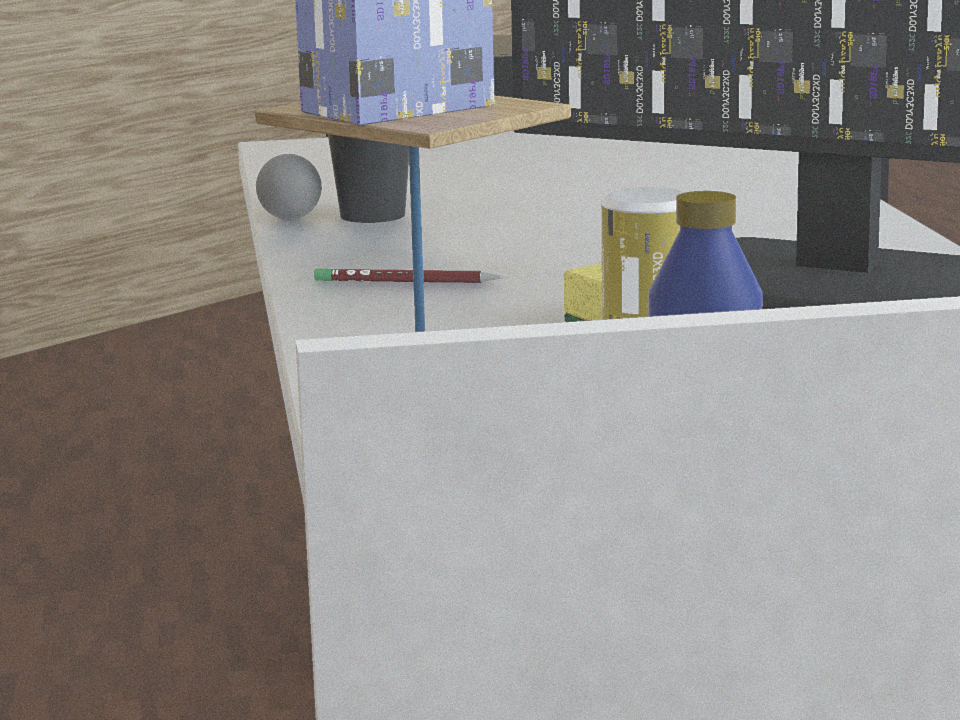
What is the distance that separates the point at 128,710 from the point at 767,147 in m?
1.490

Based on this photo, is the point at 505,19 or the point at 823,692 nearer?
the point at 823,692

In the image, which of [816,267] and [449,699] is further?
[816,267]

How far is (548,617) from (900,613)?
17.0cm

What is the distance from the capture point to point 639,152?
197.3cm

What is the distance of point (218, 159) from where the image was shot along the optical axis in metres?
4.566

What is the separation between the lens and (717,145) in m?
1.469

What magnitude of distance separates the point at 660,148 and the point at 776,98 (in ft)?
1.820

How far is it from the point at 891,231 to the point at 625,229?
55.9 cm

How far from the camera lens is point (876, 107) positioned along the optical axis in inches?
55.31

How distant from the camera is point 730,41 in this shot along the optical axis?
1.443m

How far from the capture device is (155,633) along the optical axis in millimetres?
2859

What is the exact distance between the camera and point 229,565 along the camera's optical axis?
309.8cm

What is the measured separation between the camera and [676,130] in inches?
58.33

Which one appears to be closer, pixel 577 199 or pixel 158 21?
pixel 577 199

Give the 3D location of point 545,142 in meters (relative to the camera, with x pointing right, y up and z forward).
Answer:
(0.067, 0.223, 2.038)

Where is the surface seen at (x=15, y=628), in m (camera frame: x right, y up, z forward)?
(-0.676, -0.391, 2.888)

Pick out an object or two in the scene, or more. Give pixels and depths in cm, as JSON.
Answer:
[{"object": "pen", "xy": [403, 275], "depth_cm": 149.4}]
